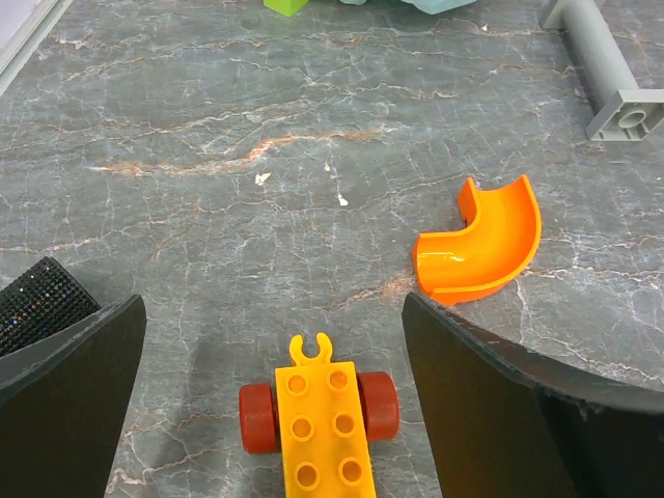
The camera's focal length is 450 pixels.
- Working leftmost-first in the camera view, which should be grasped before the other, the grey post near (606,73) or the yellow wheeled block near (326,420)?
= the yellow wheeled block
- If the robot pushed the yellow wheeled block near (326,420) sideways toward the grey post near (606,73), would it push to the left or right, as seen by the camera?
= right
